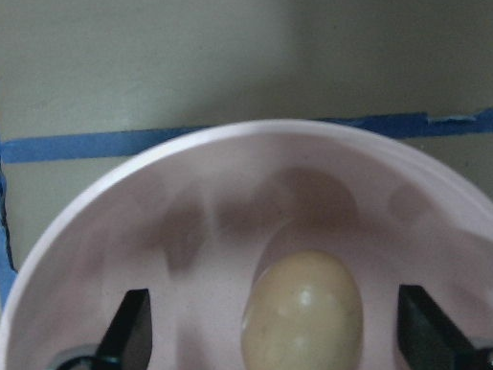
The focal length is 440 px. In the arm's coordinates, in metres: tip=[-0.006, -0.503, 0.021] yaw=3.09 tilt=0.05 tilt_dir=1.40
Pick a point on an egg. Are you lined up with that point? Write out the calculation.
Egg: at (303, 309)
Where the gripper would land: (271, 302)
Error right in the image ≈ 0.010 m
Error up in the image ≈ 0.005 m
Image right, in the arm's axes = (cos(yaw), sin(yaw)) = (cos(3.09), sin(3.09)) = (-0.999, 0.052)
Image up, in the arm's axes = (-sin(yaw), cos(yaw)) = (-0.052, -0.999)
Move = error right × image right + error up × image up = 0.010 × (-0.999, 0.052) + 0.005 × (-0.052, -0.999) = (-0.010, -0.004) m
New position = tip + move = (-0.006, -0.503) + (-0.010, -0.004) = (-0.016, -0.507) m
Distance to move = √((-0.010)² + (-0.004)²) = 0.011 m
Lined up (within 0.02 m)? 0.011 < 0.02, so yes
